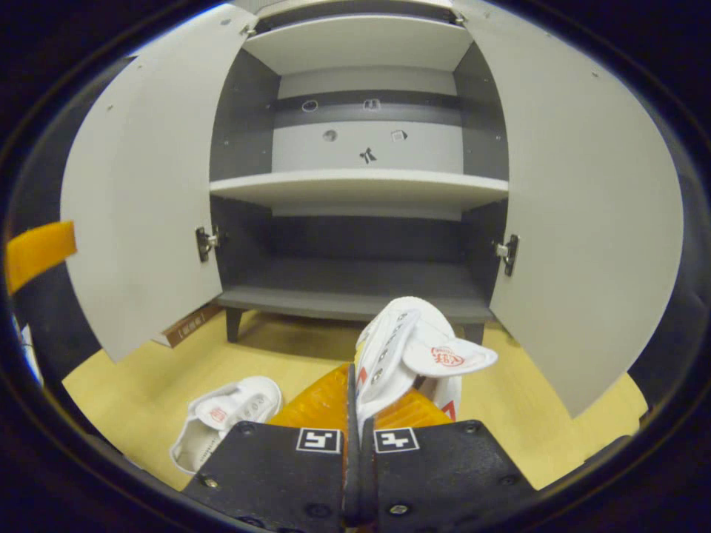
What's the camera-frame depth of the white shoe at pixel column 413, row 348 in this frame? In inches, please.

Roughly 4.9 in from the viewpoint.

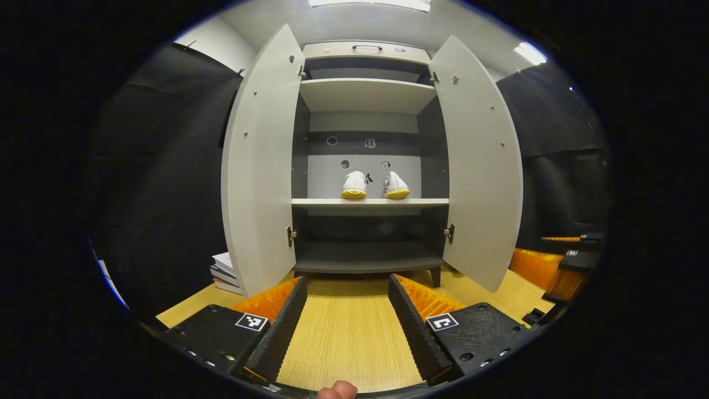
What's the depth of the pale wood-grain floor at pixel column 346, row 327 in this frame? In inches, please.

Roughly 12.4 in from the viewpoint.

